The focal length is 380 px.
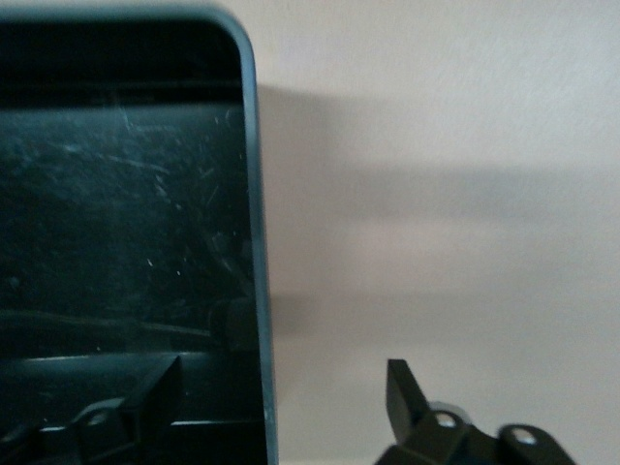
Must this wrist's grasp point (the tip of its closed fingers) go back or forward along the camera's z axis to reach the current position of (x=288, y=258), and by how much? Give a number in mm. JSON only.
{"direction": "forward", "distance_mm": 66}

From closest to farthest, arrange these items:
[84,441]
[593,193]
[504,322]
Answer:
1. [84,441]
2. [593,193]
3. [504,322]

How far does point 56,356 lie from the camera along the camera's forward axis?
0.792 feet

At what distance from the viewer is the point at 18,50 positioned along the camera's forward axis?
0.14 metres

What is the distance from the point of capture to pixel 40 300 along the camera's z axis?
0.23 m

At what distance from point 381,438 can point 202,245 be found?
0.19m

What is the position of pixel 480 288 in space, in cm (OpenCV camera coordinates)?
(10.8, 3.5, 24.1)

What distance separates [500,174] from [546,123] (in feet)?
0.12

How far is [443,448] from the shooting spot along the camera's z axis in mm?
94

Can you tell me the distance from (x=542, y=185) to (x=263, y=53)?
17.9 cm

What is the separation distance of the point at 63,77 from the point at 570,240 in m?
0.30

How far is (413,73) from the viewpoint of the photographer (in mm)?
202

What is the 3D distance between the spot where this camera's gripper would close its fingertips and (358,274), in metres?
0.09

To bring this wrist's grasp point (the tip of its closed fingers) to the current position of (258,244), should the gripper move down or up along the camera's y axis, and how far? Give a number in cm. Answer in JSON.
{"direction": "up", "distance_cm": 5.6}

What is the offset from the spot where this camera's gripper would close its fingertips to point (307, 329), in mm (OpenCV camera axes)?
(8, 3, 80)

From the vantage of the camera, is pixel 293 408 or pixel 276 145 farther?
pixel 293 408

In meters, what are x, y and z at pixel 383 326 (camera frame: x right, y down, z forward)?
(0.046, 0.061, 0.246)

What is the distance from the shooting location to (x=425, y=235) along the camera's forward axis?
229 millimetres

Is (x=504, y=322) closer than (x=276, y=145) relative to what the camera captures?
No

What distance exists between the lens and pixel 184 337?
242mm

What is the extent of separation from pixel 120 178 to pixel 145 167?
16 mm

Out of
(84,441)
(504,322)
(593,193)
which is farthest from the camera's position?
(504,322)

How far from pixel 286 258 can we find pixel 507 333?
0.16 meters

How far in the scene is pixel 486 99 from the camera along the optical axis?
0.21 meters

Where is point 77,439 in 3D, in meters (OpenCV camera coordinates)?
(-0.063, 0.055, 0.099)

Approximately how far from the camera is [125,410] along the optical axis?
114 mm

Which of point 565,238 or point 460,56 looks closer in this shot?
point 460,56
